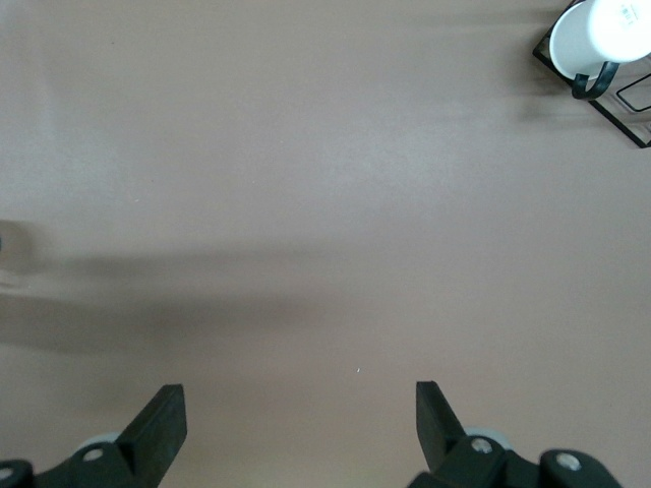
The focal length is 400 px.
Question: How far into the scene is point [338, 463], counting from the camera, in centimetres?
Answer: 66.1

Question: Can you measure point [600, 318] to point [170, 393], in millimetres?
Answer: 686

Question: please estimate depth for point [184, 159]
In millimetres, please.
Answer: 597

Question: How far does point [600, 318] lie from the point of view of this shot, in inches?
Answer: 24.3

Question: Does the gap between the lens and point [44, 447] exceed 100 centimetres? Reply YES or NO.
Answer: NO

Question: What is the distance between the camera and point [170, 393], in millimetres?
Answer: 141

